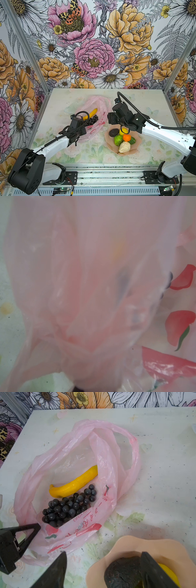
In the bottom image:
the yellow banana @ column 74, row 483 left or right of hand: left
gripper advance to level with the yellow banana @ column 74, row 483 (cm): 24.6
